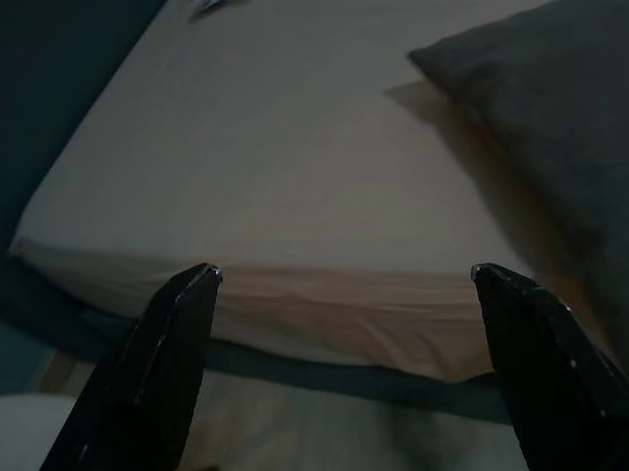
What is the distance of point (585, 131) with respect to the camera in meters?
0.33

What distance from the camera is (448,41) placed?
0.45 metres

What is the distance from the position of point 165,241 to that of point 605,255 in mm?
409

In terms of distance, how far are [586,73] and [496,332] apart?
0.36 metres

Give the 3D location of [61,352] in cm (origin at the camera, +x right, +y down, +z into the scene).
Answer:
(-49.4, 22.8, 82.7)

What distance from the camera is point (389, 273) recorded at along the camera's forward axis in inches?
16.13

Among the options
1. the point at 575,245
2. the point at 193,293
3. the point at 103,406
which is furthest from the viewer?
the point at 575,245

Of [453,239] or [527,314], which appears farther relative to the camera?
[453,239]

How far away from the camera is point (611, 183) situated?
30.2 cm

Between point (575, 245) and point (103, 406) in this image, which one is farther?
point (575, 245)

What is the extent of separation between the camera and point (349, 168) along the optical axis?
1.580 ft

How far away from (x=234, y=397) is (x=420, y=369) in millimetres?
479

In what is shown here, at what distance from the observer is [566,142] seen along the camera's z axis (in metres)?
0.33

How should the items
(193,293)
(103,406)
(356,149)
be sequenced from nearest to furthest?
1. (103,406)
2. (193,293)
3. (356,149)

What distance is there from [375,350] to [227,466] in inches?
19.05

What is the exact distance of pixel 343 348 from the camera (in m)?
0.53

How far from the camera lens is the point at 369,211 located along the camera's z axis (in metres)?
0.45

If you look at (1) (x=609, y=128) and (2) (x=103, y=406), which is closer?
(2) (x=103, y=406)

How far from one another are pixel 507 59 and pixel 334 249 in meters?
0.24

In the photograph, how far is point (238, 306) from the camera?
464mm

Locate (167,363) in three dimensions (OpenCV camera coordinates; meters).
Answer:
(-0.026, 0.023, 0.075)

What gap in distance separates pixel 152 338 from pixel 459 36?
0.47 metres

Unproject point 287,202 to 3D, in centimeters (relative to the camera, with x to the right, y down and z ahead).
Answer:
(-3.0, -3.8, 47.3)
